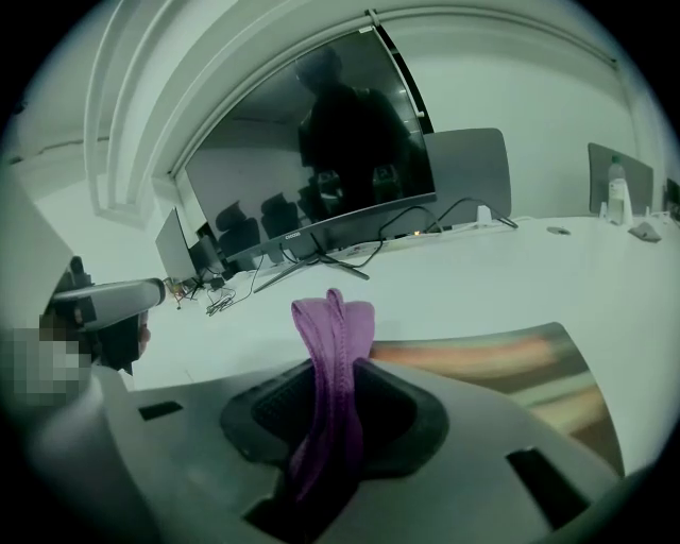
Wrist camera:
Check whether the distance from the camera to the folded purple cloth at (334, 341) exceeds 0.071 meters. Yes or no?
yes
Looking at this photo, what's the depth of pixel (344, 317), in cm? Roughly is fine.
around 11 centimeters
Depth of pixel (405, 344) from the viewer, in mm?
around 144 millimeters
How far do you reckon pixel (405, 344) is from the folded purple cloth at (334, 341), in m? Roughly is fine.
around 0.08 meters
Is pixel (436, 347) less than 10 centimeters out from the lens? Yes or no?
no
